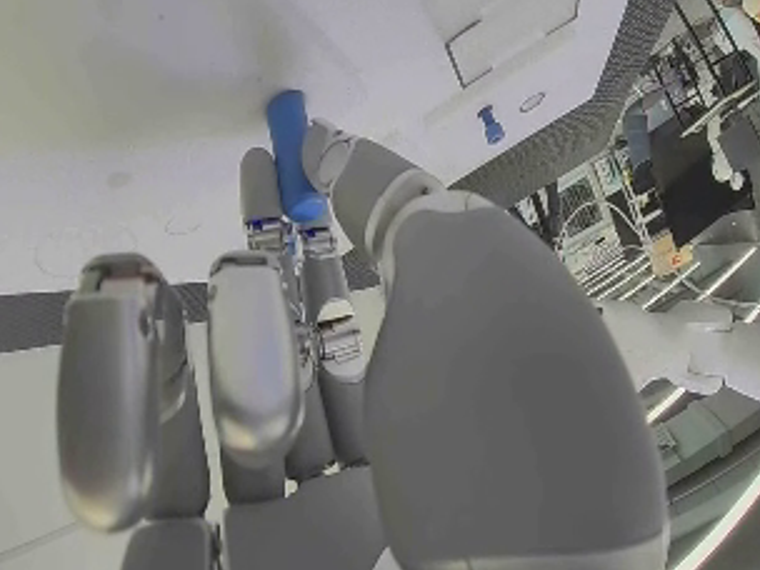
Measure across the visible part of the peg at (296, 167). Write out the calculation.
True size ≈ 4.9 cm
Edge pixels: (280, 94), (309, 226)
Size in pixels = sqrt((309 - 280)^2 + (226 - 94)^2) = 135 px
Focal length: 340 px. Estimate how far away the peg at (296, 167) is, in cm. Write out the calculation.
Distance = focal length * true size / size in pixels = 340 * 4.9 / 135 = 12.3 cm
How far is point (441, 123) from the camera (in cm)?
22.0
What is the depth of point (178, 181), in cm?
15.1
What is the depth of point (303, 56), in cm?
12.5
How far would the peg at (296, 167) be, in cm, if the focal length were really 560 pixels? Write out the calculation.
Distance = focal length * true size / size in pixels = 560 * 4.9 / 135 = 20.3 cm
